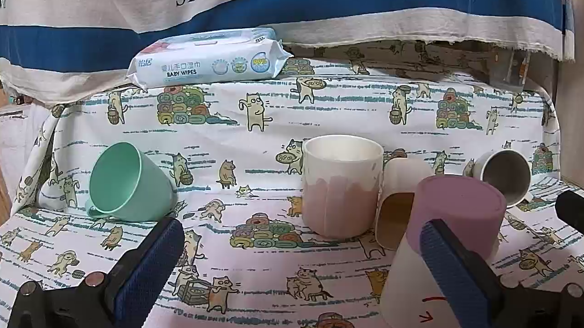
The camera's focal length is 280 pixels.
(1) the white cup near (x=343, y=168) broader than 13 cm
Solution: no
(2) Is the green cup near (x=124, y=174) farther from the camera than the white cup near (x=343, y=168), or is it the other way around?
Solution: the green cup
